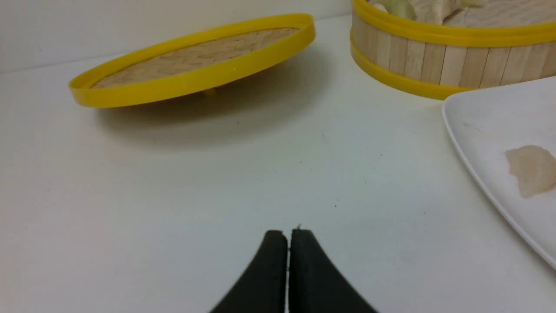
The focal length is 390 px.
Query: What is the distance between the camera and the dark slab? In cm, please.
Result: not found
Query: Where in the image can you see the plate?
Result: (478,117)
